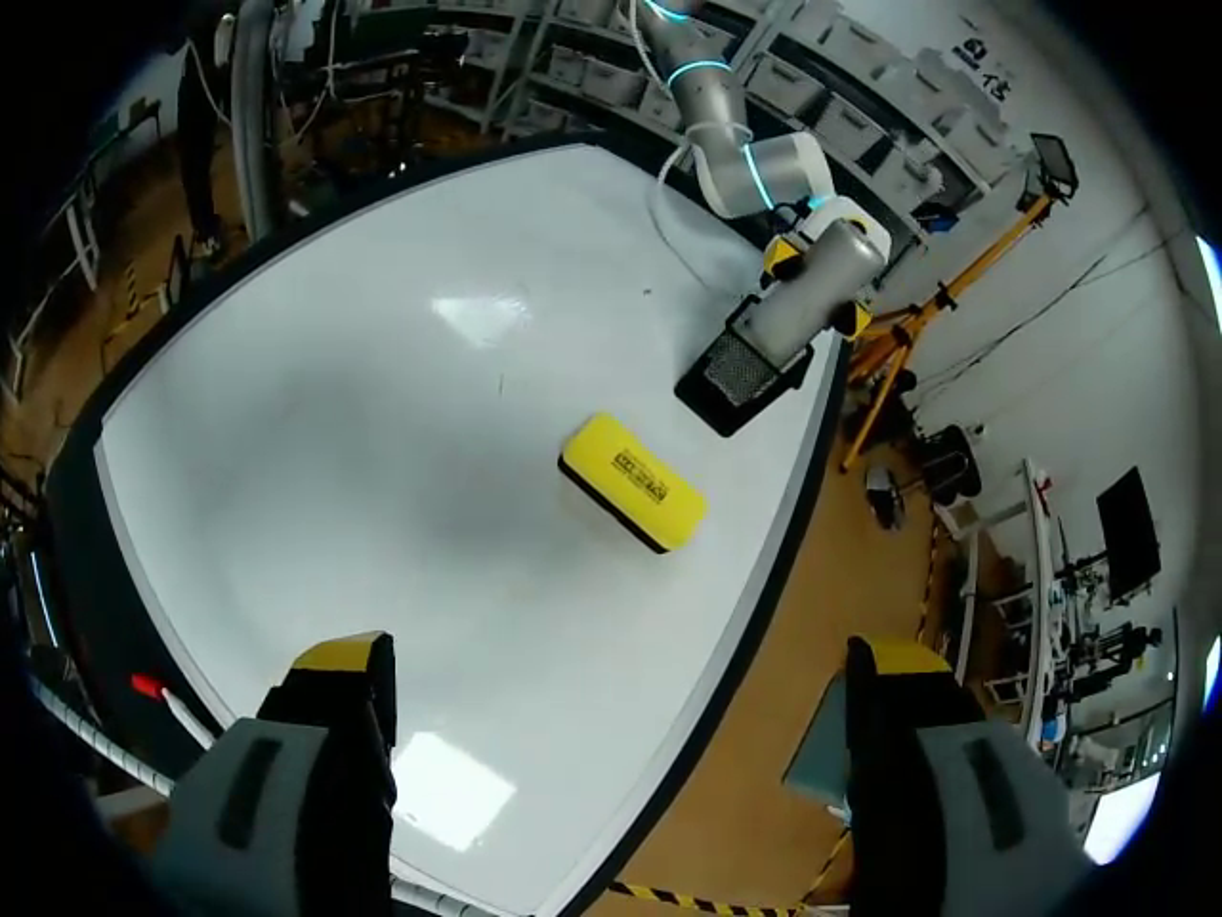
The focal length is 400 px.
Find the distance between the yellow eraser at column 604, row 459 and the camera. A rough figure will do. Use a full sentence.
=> From where the picture was taken, the yellow eraser at column 604, row 459 is about 11in away.
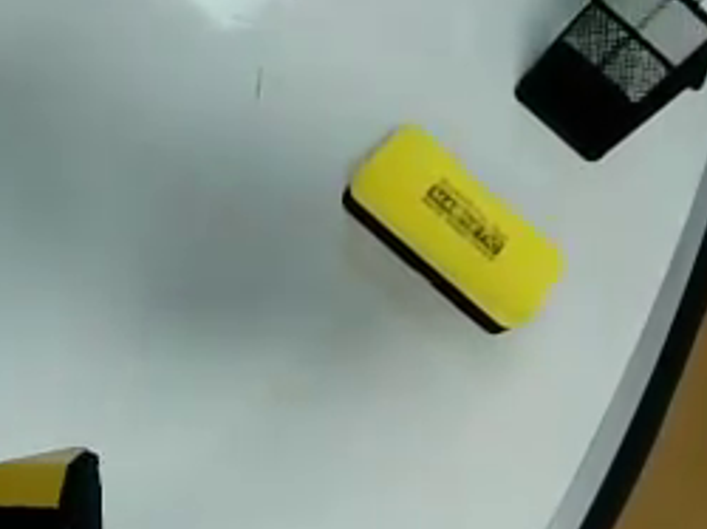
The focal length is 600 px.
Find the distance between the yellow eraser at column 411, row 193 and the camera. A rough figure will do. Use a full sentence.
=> From where the picture was taken, the yellow eraser at column 411, row 193 is about 11in away.
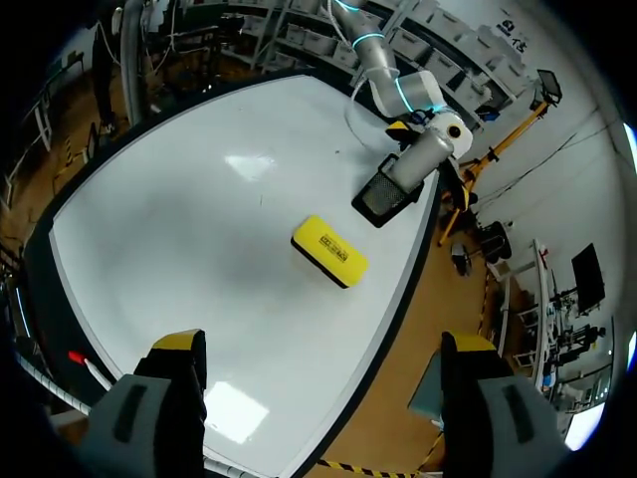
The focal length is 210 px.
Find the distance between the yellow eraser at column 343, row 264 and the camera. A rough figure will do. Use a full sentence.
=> From where the picture was taken, the yellow eraser at column 343, row 264 is about 11in away.
